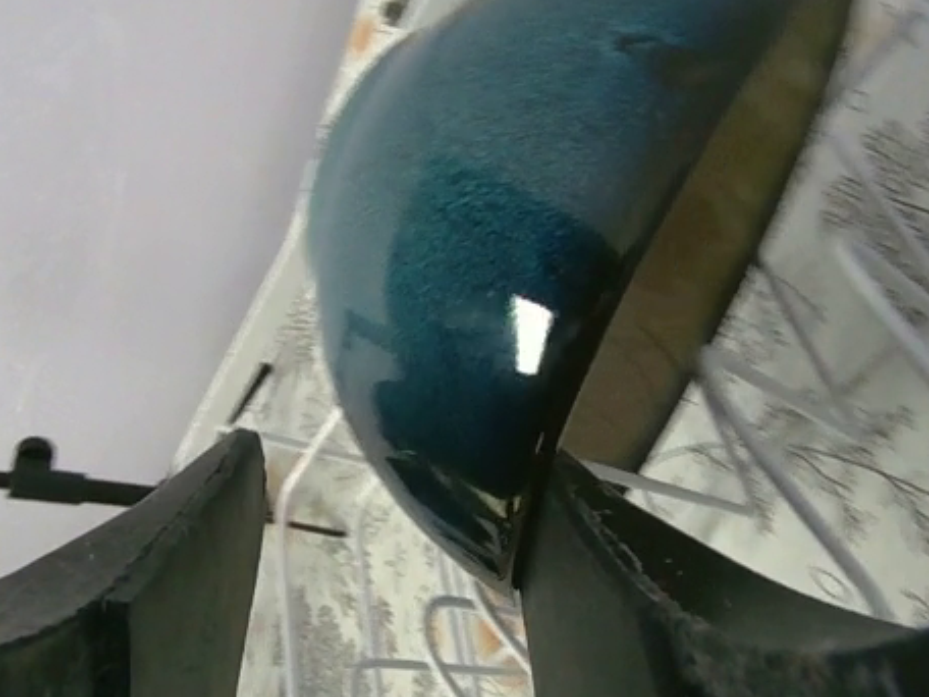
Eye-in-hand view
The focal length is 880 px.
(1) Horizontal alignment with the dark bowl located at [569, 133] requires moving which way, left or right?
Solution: right
